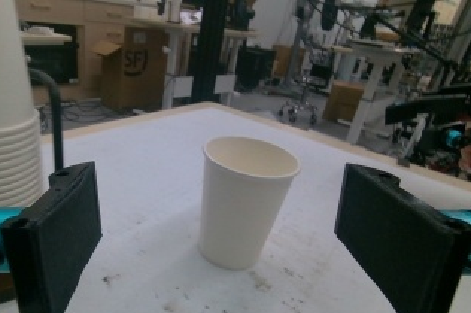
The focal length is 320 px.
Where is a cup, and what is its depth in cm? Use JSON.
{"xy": [246, 200], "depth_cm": 22.3}
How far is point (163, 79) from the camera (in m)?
2.795
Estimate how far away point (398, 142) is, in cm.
289.9
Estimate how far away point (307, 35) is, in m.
4.157
